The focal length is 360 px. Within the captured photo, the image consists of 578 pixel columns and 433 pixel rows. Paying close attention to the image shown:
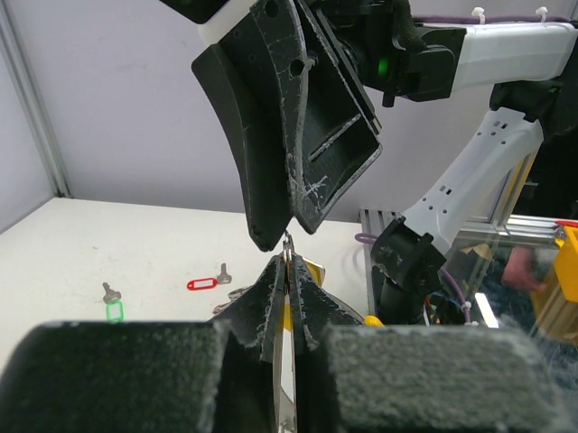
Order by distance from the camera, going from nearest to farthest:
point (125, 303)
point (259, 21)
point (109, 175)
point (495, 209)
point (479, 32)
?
point (259, 21)
point (479, 32)
point (125, 303)
point (495, 209)
point (109, 175)

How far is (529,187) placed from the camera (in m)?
2.02

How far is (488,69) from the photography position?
1.088 ft

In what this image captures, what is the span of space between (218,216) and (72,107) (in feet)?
1.29

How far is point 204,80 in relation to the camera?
203 mm

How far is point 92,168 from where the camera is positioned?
828 mm

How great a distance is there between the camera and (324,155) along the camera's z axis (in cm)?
17.7

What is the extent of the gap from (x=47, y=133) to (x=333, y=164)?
2.772 ft

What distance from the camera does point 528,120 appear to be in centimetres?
40.5

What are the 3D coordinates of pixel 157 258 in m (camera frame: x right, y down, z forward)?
(-0.237, 0.069, 0.634)

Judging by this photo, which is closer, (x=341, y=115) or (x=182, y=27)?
(x=341, y=115)

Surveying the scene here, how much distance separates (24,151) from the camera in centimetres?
75.7

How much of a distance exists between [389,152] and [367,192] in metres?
0.10

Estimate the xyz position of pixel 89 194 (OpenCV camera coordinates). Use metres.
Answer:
(-0.494, -0.064, 0.870)

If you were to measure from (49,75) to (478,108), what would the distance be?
861 millimetres

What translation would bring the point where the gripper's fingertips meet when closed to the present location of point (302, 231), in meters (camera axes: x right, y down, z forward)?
(0.026, 0.005, 0.575)

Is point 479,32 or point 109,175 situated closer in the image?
point 479,32

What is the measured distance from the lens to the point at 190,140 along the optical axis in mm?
754

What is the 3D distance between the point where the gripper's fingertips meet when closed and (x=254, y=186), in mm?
46

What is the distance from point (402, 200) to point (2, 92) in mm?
850

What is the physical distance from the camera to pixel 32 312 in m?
0.52

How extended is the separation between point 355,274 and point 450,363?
59.6cm

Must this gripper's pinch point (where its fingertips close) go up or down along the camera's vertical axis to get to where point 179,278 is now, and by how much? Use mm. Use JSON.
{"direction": "down", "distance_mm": 80}

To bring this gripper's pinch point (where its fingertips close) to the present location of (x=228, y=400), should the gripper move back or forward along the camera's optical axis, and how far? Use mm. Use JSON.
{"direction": "back", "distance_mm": 113}

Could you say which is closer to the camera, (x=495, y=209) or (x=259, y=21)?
(x=259, y=21)

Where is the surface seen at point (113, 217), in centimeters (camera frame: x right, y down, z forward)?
(-37.2, -0.5, 74.4)

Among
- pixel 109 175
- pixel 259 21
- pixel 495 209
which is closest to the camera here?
pixel 259 21
